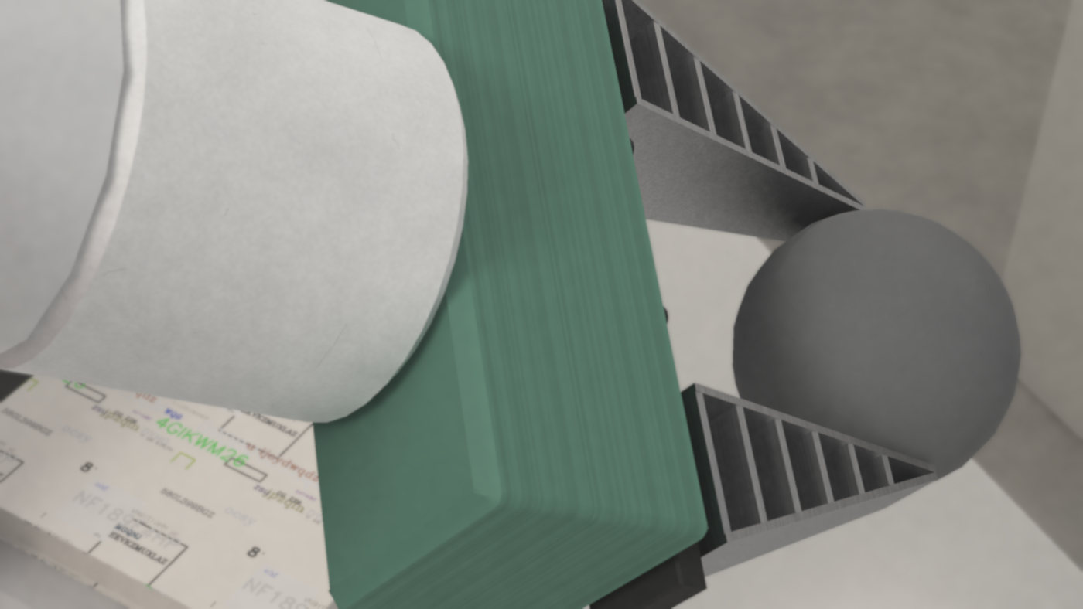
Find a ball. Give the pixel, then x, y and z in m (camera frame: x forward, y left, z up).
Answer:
(882,335), at (0.370, -0.063, -0.006)

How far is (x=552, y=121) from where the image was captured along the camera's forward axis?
13.09 inches

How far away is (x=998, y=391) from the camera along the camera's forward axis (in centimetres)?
37.9

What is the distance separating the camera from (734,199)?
393 millimetres

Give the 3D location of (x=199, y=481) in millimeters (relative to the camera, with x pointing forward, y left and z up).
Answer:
(677, 116, -60)

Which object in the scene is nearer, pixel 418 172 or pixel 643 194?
pixel 418 172

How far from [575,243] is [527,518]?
0.169 ft

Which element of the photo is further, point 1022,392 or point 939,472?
point 1022,392

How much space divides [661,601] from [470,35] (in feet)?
0.322

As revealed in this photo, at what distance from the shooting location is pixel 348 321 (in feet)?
0.962

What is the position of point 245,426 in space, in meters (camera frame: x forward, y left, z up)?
(0.698, 0.104, -0.043)

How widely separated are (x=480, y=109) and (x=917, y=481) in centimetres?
11.4

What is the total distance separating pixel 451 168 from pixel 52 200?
62mm

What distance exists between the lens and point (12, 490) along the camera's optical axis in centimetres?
67.1

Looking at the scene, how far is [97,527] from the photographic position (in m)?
0.660

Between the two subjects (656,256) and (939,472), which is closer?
(939,472)

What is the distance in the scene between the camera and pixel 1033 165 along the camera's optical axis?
1960mm

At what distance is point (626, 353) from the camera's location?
1.038 ft
